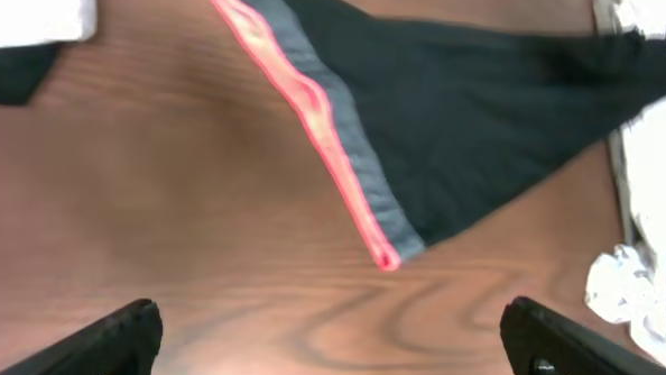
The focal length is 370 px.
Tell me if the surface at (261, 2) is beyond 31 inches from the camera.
No.

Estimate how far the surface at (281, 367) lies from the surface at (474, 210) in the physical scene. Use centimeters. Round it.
Around 28 centimeters.

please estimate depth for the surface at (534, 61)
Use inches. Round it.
Around 22 inches.

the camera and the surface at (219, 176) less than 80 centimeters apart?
Yes.

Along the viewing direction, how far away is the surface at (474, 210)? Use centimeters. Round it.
Around 44 centimeters.

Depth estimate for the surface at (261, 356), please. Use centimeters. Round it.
Around 31 centimeters.

